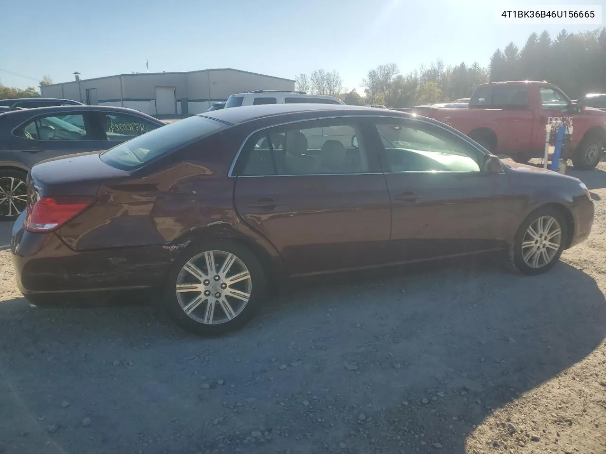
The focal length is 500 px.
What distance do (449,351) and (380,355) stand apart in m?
0.51

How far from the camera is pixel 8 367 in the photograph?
3.26 m

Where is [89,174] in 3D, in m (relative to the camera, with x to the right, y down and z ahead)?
(-1.49, -0.36, 3.45)

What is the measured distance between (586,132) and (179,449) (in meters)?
12.6

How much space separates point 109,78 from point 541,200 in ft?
181

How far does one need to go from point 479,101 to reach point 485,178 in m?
8.27

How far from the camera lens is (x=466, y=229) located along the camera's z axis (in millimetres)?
4531

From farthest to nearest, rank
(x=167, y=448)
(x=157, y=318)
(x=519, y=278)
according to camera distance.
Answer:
1. (x=519, y=278)
2. (x=157, y=318)
3. (x=167, y=448)

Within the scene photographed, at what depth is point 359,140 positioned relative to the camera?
4.24 m

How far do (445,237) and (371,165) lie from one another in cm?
98

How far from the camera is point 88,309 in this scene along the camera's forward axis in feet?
13.5

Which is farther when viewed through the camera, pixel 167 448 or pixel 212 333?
pixel 212 333

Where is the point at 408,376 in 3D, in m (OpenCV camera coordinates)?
(0.69, 0.98, 3.24)

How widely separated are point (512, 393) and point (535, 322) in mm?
1149

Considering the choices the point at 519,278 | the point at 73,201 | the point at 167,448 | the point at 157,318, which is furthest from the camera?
the point at 519,278

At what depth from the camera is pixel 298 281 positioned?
399 centimetres

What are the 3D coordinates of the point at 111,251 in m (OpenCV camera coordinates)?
(-1.29, 0.16, 3.33)

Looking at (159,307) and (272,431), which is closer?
(272,431)

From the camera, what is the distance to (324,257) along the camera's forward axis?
4.01 m

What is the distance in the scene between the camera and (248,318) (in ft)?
12.4

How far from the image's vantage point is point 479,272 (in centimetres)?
512

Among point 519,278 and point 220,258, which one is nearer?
point 220,258

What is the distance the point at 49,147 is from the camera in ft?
23.1
